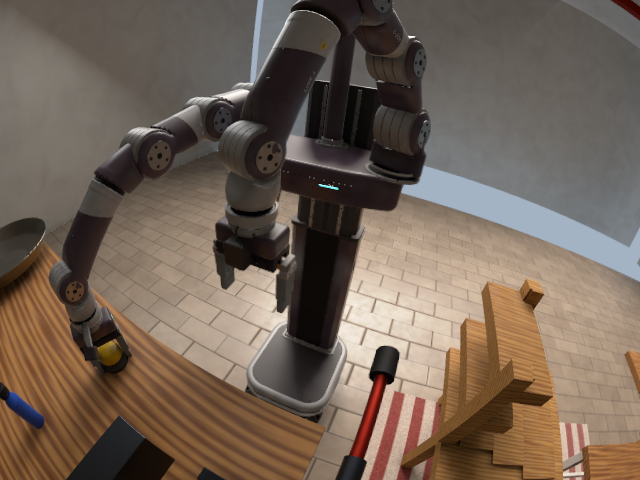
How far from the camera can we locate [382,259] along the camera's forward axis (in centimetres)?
240.3

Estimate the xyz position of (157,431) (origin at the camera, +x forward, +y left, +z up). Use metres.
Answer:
(0.369, 0.299, -0.352)

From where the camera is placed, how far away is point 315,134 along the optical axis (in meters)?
0.793

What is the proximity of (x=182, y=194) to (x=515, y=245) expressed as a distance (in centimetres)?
417.0

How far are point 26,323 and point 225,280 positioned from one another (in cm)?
68.6

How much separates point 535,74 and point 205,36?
5.794m

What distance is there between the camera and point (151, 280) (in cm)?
182.4

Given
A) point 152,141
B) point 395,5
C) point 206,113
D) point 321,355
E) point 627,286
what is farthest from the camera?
point 395,5

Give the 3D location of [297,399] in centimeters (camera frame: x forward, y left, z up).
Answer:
(104.9, 9.5, -67.3)

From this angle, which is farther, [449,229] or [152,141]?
[449,229]

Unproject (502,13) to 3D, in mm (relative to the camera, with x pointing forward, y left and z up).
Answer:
(3160, -3367, 4179)

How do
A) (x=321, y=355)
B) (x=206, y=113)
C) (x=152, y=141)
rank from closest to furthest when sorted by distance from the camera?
(x=152, y=141) → (x=206, y=113) → (x=321, y=355)

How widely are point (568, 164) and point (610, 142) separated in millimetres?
1265

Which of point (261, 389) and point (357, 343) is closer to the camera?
point (261, 389)

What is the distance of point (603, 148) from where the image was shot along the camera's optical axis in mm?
3417

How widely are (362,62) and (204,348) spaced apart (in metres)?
5.454

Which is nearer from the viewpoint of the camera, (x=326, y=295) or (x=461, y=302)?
(x=326, y=295)

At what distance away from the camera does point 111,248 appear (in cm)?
204.1

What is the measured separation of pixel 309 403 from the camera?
1040 millimetres

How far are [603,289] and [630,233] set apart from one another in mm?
4026

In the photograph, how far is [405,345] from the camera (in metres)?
1.638

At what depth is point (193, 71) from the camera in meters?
3.356

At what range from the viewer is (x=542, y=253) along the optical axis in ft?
9.478
